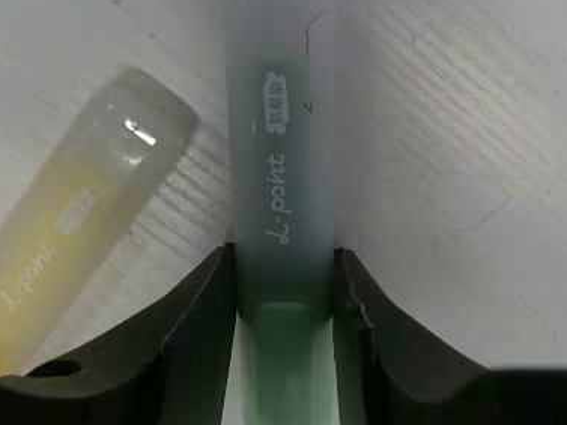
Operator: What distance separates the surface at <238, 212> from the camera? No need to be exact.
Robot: Roughly 135 millimetres.
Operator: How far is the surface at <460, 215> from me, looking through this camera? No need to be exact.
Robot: That's 143 millimetres.
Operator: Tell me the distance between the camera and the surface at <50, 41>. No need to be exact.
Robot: It's about 135 millimetres away.
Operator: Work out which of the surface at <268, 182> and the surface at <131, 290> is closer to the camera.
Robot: Pretty sure it's the surface at <268, 182>.
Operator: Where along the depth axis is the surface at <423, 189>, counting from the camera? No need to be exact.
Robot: It's about 141 millimetres away.
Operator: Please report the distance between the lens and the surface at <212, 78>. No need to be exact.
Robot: I'd say 135 millimetres.
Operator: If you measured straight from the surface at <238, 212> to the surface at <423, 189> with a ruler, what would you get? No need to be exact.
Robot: 45 millimetres
